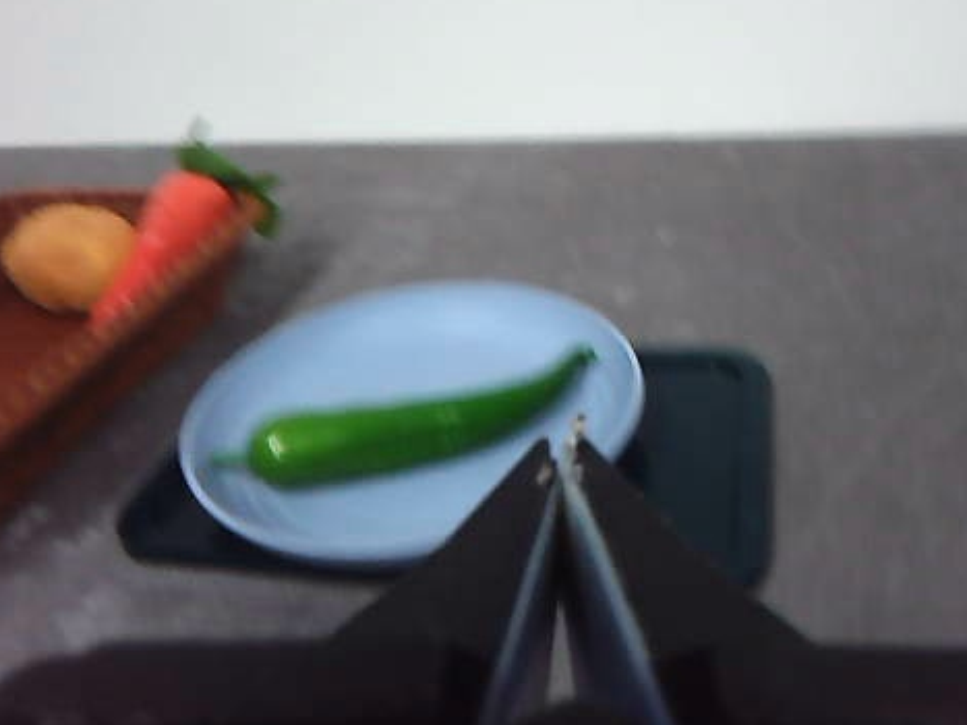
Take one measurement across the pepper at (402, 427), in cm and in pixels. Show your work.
Actual span ≈ 14.2 cm
Endpoints: (243, 465), (563, 390)
Apparent span = sqrt((563 - 243)^2 + (465 - 390)^2) = 329 px
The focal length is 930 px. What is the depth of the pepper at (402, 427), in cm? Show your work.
Distance = focal length * actual span / apparent span = 930 * 14.2 / 329 = 40.1 cm
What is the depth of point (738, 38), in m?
0.707
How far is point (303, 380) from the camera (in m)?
0.461
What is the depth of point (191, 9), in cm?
76.8
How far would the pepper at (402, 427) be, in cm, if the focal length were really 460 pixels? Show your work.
Distance = focal length * actual span / apparent span = 460 * 14.2 / 329 = 19.9 cm
